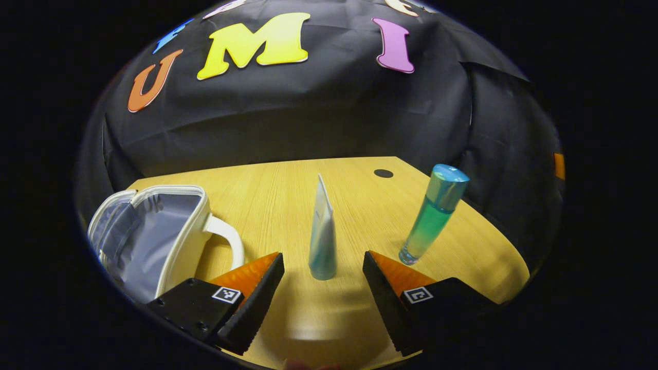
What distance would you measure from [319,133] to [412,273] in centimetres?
44.4

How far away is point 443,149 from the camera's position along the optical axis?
1.869 ft

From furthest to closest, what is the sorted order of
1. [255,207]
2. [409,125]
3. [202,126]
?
[409,125] → [202,126] → [255,207]

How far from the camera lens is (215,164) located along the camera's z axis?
42.2cm

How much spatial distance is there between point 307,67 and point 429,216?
47.1 centimetres

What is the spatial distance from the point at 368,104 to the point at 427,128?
0.881ft

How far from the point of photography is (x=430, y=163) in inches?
23.54

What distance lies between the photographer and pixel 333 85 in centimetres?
37.2

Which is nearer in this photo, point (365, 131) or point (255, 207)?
point (255, 207)

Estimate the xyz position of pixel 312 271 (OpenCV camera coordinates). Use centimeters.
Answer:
(-1.7, 10.5, 15.6)

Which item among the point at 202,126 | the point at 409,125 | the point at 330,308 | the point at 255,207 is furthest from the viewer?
the point at 409,125

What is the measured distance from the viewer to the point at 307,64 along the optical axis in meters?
0.321

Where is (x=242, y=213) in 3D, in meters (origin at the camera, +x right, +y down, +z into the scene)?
(-0.154, 0.053, 0.263)

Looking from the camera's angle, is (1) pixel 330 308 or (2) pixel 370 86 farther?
(2) pixel 370 86

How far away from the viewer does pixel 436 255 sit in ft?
0.601

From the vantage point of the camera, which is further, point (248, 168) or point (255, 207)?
point (248, 168)

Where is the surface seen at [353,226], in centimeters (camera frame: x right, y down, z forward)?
(4.0, 6.9, 24.4)

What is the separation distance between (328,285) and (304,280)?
0.091ft

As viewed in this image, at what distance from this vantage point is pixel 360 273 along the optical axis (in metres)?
0.166

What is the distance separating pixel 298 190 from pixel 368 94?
0.378 metres

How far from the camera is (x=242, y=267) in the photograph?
4.08 inches

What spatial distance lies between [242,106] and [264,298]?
1.548 feet

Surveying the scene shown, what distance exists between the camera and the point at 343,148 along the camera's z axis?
1.623 feet
